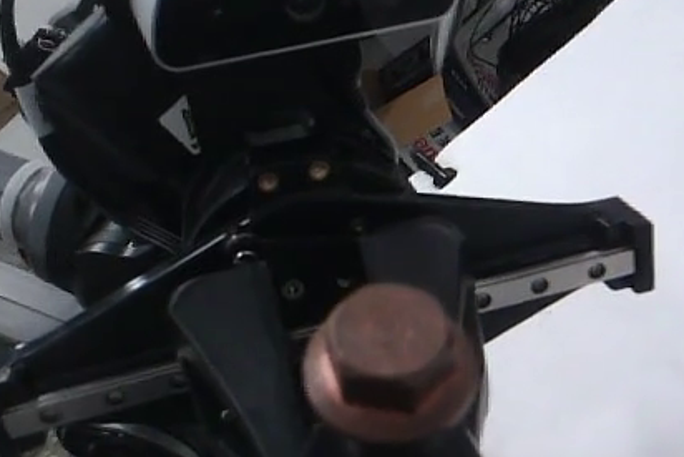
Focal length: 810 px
- Does the copper bolt seen at (x=392, y=374) fit in 3cm of space side to side? Answer in JSON.
- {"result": true}
